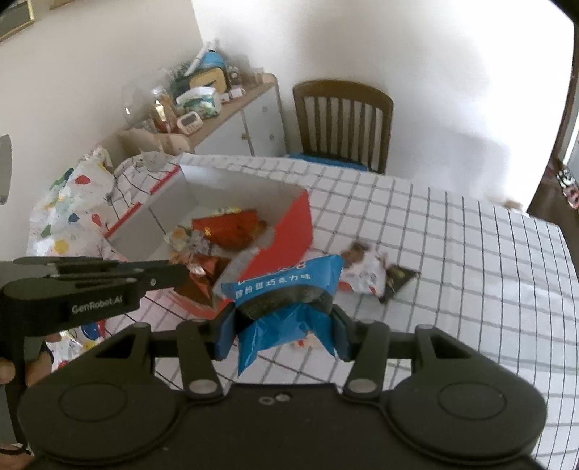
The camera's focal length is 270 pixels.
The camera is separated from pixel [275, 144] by 44.9 in.
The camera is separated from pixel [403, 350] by 3.3 in.
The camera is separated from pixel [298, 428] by 1.8 in.
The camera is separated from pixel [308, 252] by 16.6 in.
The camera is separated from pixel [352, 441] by 1.6 in.
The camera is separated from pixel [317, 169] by 22.0 in.
